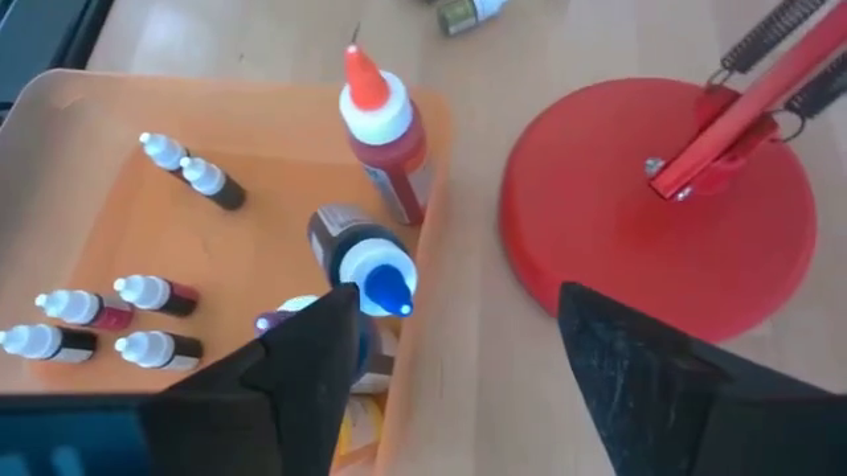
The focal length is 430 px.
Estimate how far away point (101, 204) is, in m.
0.296
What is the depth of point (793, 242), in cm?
19.0
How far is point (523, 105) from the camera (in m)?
0.270
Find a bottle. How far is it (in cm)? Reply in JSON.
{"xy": [380, 114], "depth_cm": 16.7}
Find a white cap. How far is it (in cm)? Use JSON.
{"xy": [69, 304], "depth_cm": 22.3}
